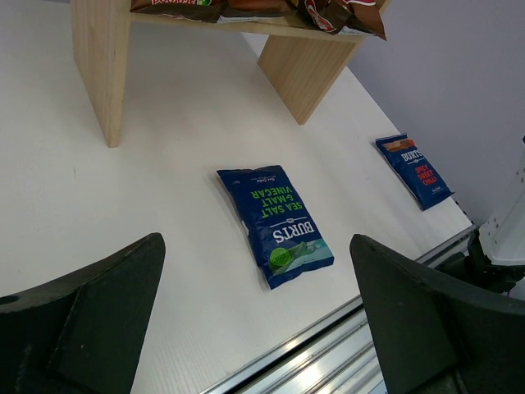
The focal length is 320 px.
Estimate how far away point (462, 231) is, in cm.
72.7
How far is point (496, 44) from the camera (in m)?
0.703
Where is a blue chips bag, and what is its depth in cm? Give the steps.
Pixel: (289, 246)
Opposite edges: (256, 169), (300, 273)
Size in pixels = √((300 − 256)² + (273 − 169)²) = 113 px
Actual size ≈ 18.1 cm
Distance from the camera = focal length × actual size ÷ size in pixels = 320 × 18.1 ÷ 113 = 51.3 cm
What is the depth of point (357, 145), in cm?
73.6
